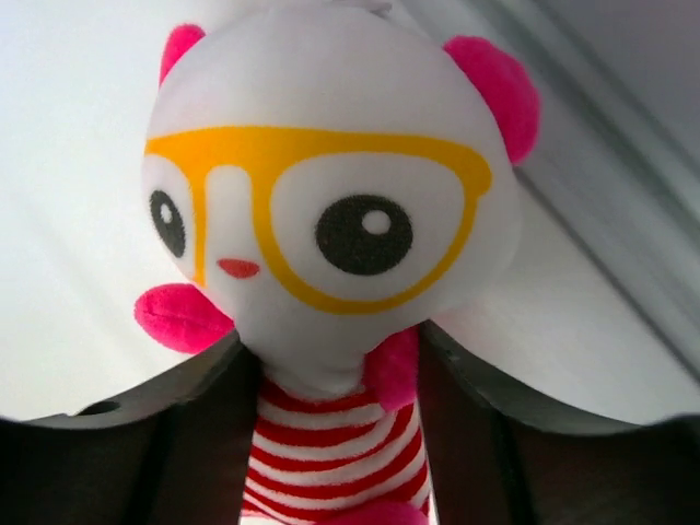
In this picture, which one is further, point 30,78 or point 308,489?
point 30,78

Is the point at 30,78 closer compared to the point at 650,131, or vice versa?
the point at 650,131

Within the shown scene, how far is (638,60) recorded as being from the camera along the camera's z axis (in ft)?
0.43

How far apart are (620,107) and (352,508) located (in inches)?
5.97

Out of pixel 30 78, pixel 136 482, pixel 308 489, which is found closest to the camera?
pixel 136 482

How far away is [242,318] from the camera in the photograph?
11.0cm

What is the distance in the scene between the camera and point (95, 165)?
0.22m

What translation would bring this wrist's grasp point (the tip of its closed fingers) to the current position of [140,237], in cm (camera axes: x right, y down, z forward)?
(-10.4, -3.5, 7.0)

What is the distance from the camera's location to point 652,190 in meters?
0.14

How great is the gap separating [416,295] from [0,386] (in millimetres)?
321

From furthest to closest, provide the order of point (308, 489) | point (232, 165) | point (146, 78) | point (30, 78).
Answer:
point (30, 78) > point (146, 78) > point (308, 489) > point (232, 165)

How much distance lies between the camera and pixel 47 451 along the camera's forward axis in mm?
45

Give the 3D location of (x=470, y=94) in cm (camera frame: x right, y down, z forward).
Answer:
(2.8, -4.0, 10.0)

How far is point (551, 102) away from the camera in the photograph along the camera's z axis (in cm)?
14.2

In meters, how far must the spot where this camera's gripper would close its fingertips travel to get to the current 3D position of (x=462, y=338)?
0.05

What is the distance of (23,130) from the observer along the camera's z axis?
0.24 m

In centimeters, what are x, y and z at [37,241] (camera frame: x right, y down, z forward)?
(-18.3, -1.5, 24.8)

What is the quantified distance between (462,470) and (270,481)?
0.206ft

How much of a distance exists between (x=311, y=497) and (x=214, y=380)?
0.199 ft

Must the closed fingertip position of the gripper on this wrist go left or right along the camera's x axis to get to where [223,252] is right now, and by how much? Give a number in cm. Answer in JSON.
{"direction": "left", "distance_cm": 2.7}

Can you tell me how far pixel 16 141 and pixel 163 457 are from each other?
0.833 feet

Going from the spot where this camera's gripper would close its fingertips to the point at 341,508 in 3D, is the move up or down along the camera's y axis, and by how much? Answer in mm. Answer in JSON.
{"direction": "down", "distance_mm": 54}

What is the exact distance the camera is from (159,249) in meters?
0.22

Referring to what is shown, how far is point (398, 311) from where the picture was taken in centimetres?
10.8

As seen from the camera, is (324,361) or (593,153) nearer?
(324,361)

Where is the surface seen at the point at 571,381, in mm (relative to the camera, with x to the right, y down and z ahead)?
(82, 43, 158)
